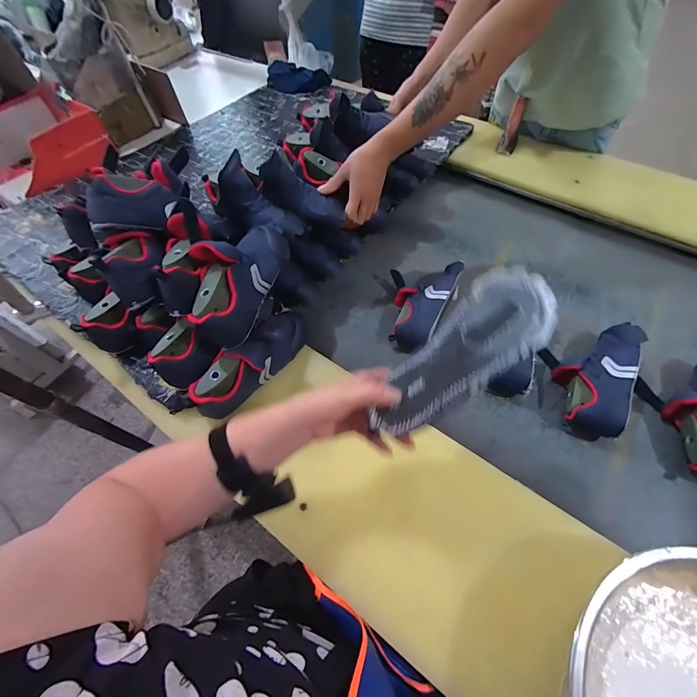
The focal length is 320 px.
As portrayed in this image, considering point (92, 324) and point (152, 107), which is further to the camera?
point (152, 107)

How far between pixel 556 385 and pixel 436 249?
0.424 metres

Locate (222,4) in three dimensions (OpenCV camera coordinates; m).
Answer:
(-0.584, -1.593, 1.463)

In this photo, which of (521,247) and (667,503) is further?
(521,247)

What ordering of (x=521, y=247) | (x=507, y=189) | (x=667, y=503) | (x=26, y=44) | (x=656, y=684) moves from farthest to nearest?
(x=26, y=44)
(x=507, y=189)
(x=521, y=247)
(x=667, y=503)
(x=656, y=684)

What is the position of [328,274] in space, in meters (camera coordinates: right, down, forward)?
(-0.045, -0.164, 0.698)

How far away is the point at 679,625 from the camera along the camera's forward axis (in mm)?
363

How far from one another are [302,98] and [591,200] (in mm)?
1011

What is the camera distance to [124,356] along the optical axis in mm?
579

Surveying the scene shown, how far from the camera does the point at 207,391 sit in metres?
0.477

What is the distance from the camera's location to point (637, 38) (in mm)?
715

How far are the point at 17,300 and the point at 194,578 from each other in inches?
37.71

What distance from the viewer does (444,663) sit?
1.250ft

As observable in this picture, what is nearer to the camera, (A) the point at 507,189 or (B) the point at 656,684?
(B) the point at 656,684

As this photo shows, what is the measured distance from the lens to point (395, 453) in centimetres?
50.1

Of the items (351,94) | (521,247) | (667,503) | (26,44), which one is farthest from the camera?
(26,44)

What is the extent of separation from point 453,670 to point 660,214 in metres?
1.075

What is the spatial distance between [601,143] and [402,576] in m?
1.261

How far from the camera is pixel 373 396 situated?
0.326 meters

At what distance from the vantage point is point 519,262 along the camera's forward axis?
0.799 metres

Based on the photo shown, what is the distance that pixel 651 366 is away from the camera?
0.642 meters

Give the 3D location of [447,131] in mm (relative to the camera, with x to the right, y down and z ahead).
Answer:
(316, -690, 1005)

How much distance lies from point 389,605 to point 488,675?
12.6 cm
